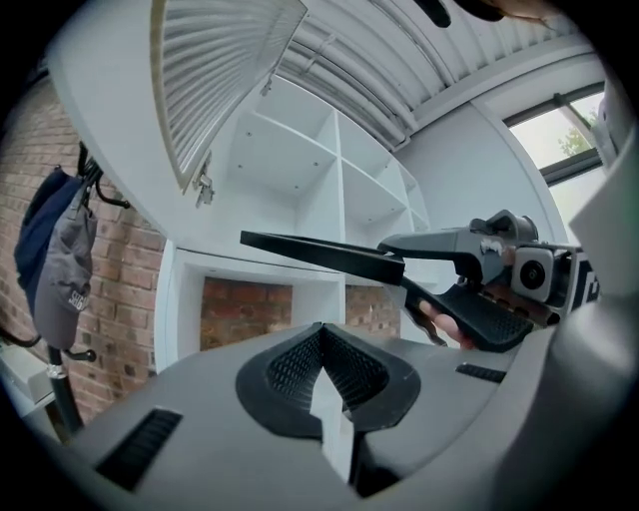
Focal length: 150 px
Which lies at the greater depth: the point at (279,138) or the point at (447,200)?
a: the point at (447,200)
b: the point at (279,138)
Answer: a
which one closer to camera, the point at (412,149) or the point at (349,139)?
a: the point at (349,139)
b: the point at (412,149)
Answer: a
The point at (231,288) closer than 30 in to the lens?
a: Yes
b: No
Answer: a
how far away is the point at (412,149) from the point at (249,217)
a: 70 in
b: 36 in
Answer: a
